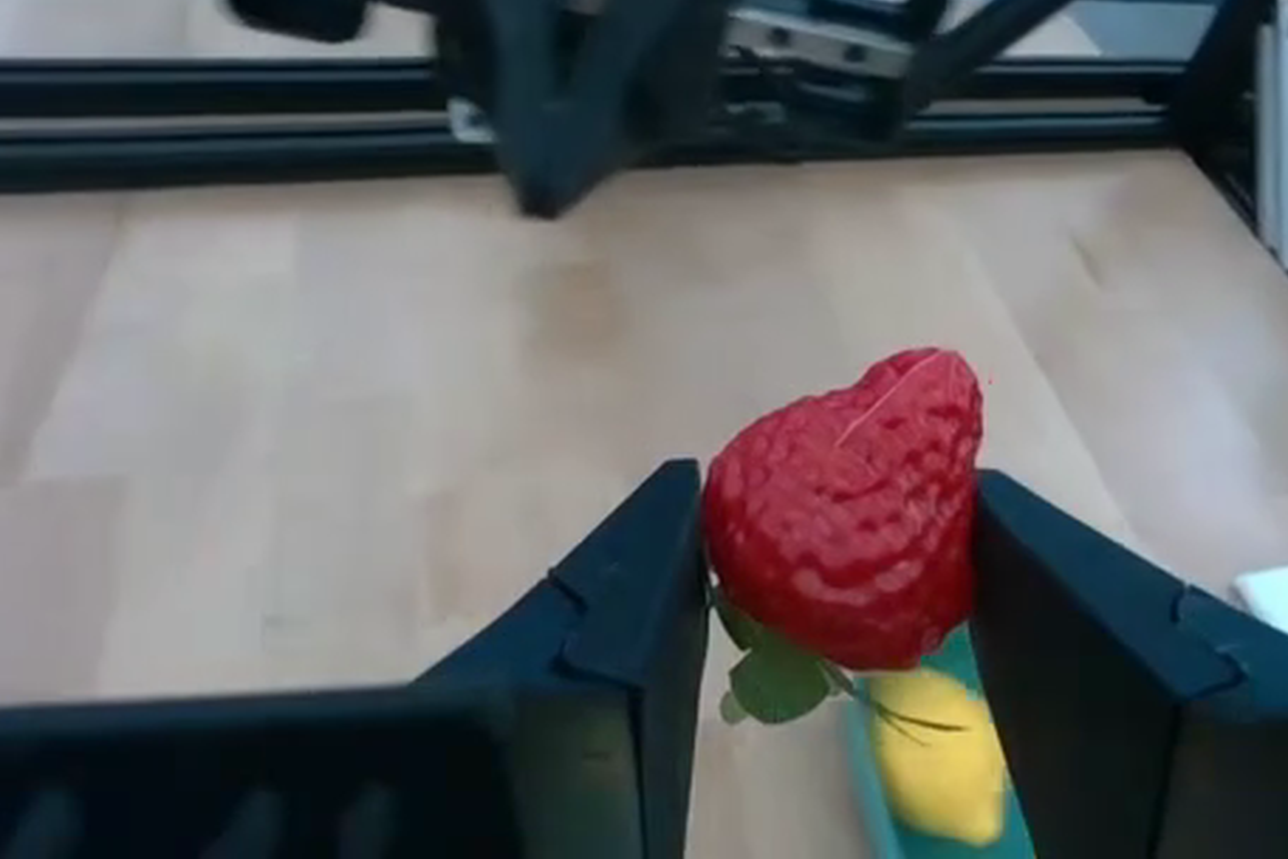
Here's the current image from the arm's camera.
With only the camera's flash as light, would the yellow lemon receive less flash light than the red strawberry @ 840,481?
(1) no (2) yes
2
If a cord tied at the lens exactly reached the red strawberry @ 840,481, would it be too short for the yellow lemon?
(1) yes (2) no
1
Discarding the one that sits lower in the picture, which of the red strawberry @ 840,481 or the yellow lemon is kept?
(1) the yellow lemon (2) the red strawberry
2
